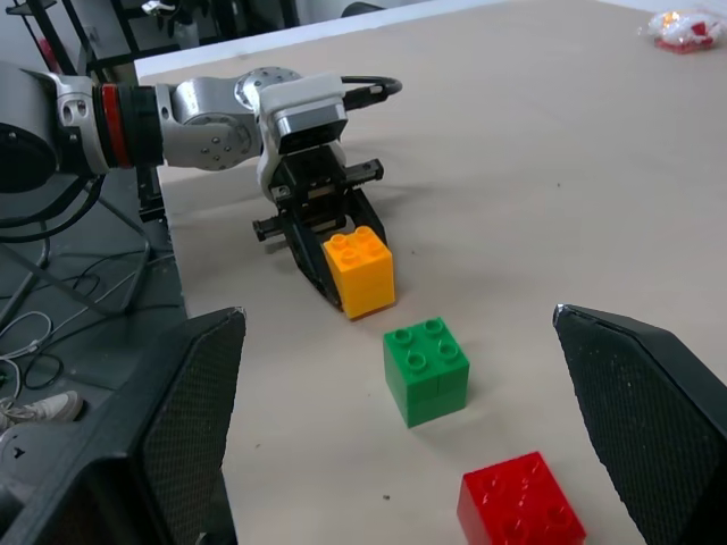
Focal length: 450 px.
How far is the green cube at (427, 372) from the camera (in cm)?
21.3
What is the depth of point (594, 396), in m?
0.09
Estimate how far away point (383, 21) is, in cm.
78.6
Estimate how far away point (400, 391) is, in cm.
20.7
